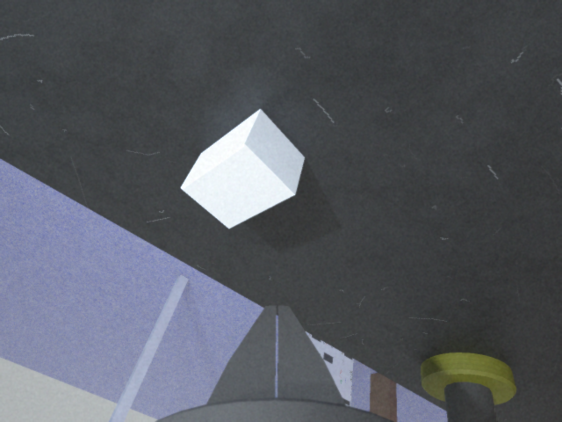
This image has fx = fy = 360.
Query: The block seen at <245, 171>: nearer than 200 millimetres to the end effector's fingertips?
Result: yes
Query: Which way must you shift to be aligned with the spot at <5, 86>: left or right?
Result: left
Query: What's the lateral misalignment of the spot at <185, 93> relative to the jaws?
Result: left by 56 millimetres
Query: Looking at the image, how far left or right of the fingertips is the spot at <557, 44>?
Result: right by 125 millimetres
